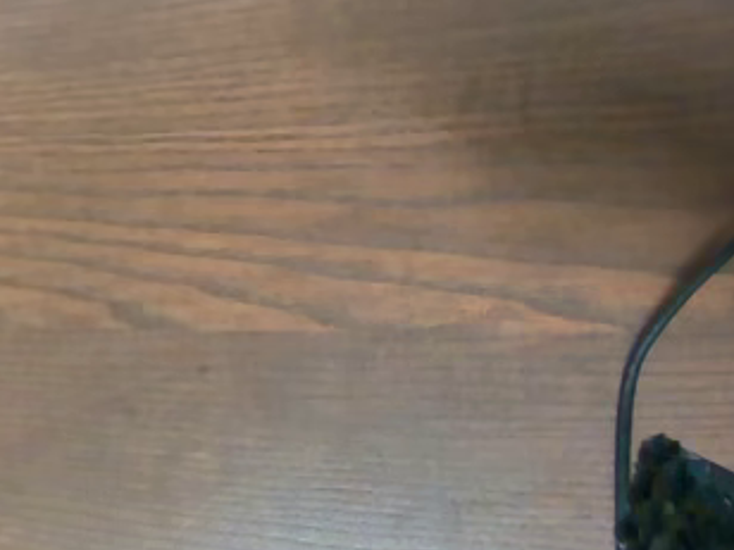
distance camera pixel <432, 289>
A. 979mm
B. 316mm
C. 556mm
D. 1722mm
B
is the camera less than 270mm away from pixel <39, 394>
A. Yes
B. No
B
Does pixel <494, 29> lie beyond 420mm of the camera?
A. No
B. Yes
A
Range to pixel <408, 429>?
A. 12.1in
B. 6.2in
A
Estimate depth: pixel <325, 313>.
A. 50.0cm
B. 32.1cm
B
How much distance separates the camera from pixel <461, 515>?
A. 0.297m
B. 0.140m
A
